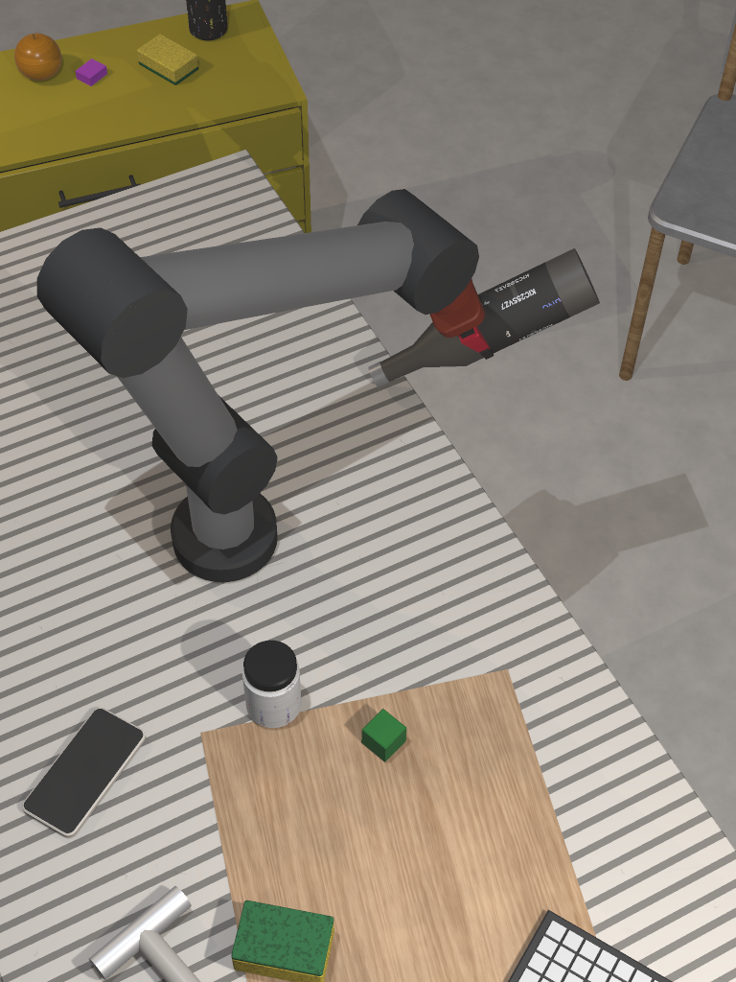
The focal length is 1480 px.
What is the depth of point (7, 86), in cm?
262.2
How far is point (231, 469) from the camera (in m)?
1.60
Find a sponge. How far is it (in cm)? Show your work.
Location: (283, 943)
Edge pixels: (237, 934), (329, 952)
Size in pixels = sqrt((329 - 237)^2 + (952 - 934)^2) = 94 px
Actual size ≈ 9.3 cm
Distance = focal length * actual size / size in pixels = 1480 * 9.3 / 94 = 146.4 cm
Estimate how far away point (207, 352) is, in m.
1.98
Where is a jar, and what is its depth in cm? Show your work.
Location: (271, 684)
Edge pixels: (244, 685), (299, 682)
Size in pixels = sqrt((299 - 244)^2 + (685 - 682)^2) = 55 px
Actual size ≈ 6.0 cm
Distance = focal length * actual size / size in pixels = 1480 * 6.0 / 55 = 161.5 cm
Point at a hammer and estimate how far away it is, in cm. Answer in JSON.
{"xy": [148, 941], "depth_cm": 148.2}
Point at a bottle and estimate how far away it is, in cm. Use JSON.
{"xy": [504, 317], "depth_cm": 184.6}
